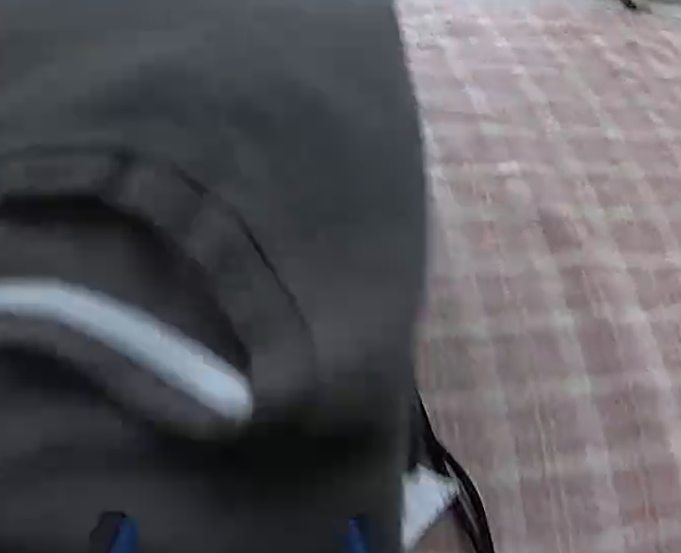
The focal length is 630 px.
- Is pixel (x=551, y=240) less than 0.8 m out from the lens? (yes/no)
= yes
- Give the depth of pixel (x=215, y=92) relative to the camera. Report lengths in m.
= 0.163
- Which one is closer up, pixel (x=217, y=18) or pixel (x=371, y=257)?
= pixel (x=371, y=257)
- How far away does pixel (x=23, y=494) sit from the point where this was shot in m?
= 0.115
